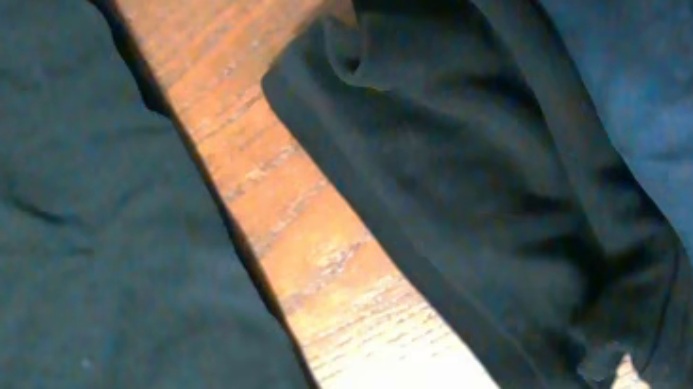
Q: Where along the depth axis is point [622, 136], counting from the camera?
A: Approximately 17.5cm.
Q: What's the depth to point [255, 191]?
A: Roughly 23.6cm from the viewpoint.
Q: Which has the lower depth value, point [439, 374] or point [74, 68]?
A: point [439, 374]
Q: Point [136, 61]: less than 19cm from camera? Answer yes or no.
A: No
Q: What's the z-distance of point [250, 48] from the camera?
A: About 23.2cm.
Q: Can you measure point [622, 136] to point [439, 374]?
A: It's about 10.3cm.
